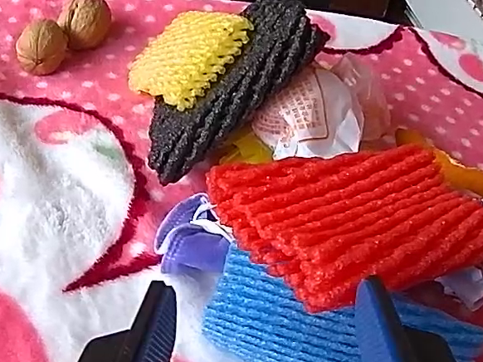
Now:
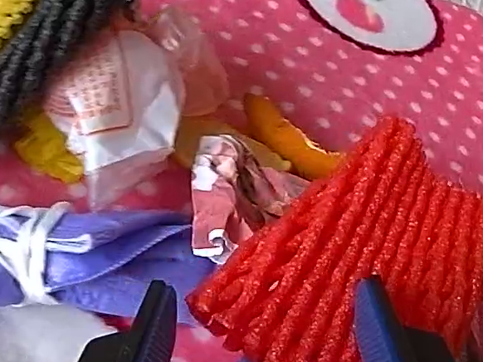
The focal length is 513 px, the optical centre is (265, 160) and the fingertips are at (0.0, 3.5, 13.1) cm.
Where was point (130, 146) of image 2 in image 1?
[329, 152]
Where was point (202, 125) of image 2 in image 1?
[370, 149]
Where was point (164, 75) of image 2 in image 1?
[349, 103]
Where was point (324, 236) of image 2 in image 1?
[471, 239]
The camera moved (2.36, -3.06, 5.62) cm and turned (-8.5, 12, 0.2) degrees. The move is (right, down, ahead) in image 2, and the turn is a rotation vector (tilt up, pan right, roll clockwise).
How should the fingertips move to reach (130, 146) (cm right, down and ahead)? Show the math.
In image 1: (329, 152)
Lens distortion: small
With the camera's turn undone = (329, 152) rotated by (8.5, -12, -0.2) degrees = (221, 75)
Disparity in x = 221 - 130 = 91 px
Pixels from centre = 221 - 265 = -44 px
Depth = (focal length · move right - pixels from centre · move ahead) / disparity = (513 · 2.36 - (-44) · 5.62) / 91 = (1210.68 - (-247.28)) / 91 = 1457.96 / 91 = 16.0 cm
Right of the camera = (x - centre x) · depth / focal length = (130 - 265) · 16.0 / 513 = -4.2 cm
Down from the camera = (y - centre y) · depth / focal length = (146 - 160) · 16.0 / 513 = -0.4 cm
Offset = (right, down, depth) - fingertips = (-4.2, -0.4, 16.0) - (0.0, 3.5, 13.1) = (-4.2, -3.9, 2.9) cm
Between the fingers? no
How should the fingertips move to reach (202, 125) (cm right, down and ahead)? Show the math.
In image 1: (370, 149)
Lens distortion: small
With the camera's turn undone = (370, 149) rotated by (8.5, -12, -0.2) degrees = (261, 73)
Disparity in x = 261 - 202 = 59 px
Pixels from centre = 261 - 265 = -4 px
Depth = (focal length · move right - pixels from centre · move ahead) / disparity = (513 · 2.36 - (-4) · 5.62) / 59 = (1210.68 - (-22.48)) / 59 = 1233.16 / 59 = 20.9 cm
Right of the camera = (x - centre x) · depth / focal length = (202 - 265) · 20.9 / 513 = -2.6 cm
Down from the camera = (y - centre y) · depth / focal length = (125 - 160) · 20.9 / 513 = -1.4 cm
Offset = (right, down, depth) - fingertips = (-2.6, -1.4, 20.9) - (0.0, 3.5, 13.1) = (-2.6, -4.9, 7.8) cm
Between the fingers? no
